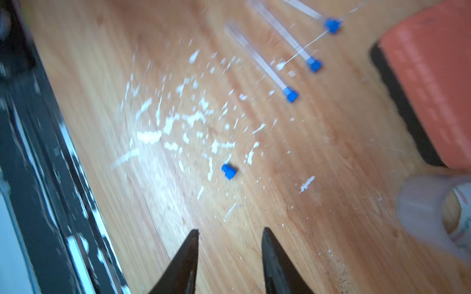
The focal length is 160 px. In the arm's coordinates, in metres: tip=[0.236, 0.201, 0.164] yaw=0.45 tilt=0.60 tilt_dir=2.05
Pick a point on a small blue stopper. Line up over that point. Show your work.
Small blue stopper: at (229, 170)
Where the gripper would land: (233, 195)
Offset right in the picture ≈ -0.006 m
Offset up in the picture ≈ 0.033 m
Picture right, in the arm's axes = (cos(yaw), sin(yaw)) = (cos(0.45), sin(0.45)) = (0.900, 0.435)
Picture up, in the arm's axes = (-sin(yaw), cos(yaw)) = (-0.435, 0.900)
Move = offset right × picture right + offset up × picture up = -0.006 × (0.900, 0.435) + 0.033 × (-0.435, 0.900) = (-0.020, 0.027) m
Target = tip + move = (0.236, 0.201) + (-0.020, 0.027) = (0.216, 0.228) m
Length of the move = √((-0.020)² + 0.027²) = 0.034 m
Lined up before the move (within 0.02 m)? 0.034 ≥ 0.02, so no
